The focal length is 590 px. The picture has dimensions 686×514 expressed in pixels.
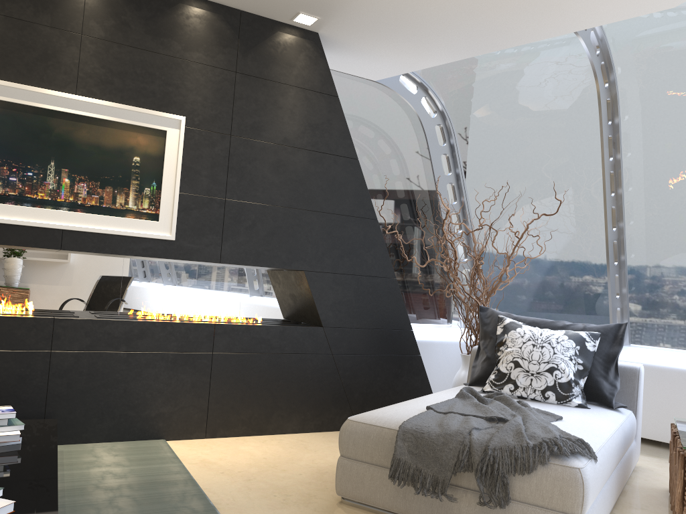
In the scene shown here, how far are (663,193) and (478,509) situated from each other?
3.46 meters

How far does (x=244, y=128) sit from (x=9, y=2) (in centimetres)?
151

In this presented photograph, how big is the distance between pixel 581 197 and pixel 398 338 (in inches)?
84.8

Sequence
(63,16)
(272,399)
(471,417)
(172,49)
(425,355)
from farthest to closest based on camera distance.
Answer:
(425,355)
(272,399)
(172,49)
(63,16)
(471,417)

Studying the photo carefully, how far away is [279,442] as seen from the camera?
395cm

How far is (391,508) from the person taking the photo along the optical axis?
2.76m

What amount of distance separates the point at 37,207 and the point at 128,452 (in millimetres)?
1523

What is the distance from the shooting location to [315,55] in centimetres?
432

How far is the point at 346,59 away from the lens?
480 cm

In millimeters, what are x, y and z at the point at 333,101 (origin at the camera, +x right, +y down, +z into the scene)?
(-67, -1151, 4390)

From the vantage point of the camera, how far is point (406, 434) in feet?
8.83

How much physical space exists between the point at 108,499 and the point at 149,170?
196cm

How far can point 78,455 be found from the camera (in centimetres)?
333

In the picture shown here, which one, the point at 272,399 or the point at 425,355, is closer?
the point at 272,399

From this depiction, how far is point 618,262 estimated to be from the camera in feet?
16.8

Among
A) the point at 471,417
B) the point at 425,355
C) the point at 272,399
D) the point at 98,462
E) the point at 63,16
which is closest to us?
the point at 471,417

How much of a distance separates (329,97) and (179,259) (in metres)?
1.62

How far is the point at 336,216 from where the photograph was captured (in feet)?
14.4

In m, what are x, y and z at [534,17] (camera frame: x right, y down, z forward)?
(1.24, -1.56, 3.86)

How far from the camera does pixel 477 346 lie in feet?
15.0

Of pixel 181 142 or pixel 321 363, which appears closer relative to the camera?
pixel 181 142

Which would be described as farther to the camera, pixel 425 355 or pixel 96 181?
pixel 425 355

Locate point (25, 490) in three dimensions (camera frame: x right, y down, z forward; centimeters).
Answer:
(-122, 90, 229)
